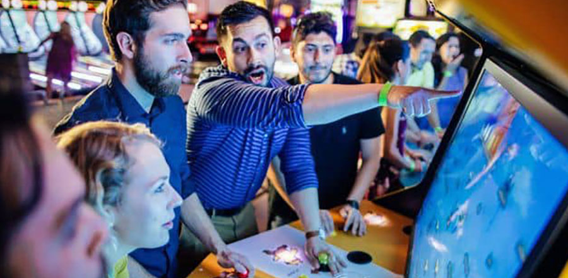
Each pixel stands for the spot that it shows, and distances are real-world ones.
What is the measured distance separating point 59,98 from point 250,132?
6.09m

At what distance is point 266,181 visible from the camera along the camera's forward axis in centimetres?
484

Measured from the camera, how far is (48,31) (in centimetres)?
736

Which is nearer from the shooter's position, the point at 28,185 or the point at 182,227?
the point at 28,185

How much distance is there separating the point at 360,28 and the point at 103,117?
6462mm

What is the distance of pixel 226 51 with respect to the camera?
1721 mm

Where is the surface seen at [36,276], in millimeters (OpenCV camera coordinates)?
(-211, 117, 399)

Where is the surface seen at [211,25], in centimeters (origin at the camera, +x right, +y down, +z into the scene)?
(-180, -281, 1138)

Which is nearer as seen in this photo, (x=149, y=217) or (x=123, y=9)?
(x=149, y=217)

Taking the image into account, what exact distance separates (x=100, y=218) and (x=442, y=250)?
30.6 inches

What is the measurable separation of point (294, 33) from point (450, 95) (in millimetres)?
1399

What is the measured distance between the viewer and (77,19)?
7.61 metres

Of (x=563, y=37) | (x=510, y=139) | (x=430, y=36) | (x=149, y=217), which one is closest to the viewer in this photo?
(x=563, y=37)

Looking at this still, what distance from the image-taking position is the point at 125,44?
4.85 feet

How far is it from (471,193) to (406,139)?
2559mm

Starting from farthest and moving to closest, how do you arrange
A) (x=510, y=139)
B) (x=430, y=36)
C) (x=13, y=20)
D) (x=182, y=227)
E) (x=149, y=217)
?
1. (x=13, y=20)
2. (x=430, y=36)
3. (x=182, y=227)
4. (x=149, y=217)
5. (x=510, y=139)

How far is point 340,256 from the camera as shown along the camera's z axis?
1527 millimetres

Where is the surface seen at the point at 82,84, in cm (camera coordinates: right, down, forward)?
(-332, -89, 766)

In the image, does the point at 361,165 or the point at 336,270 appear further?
the point at 361,165

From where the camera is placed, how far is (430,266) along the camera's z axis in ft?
3.44

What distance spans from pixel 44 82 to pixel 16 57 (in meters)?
7.09

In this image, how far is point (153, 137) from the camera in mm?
1123

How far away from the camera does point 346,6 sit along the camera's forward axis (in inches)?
447
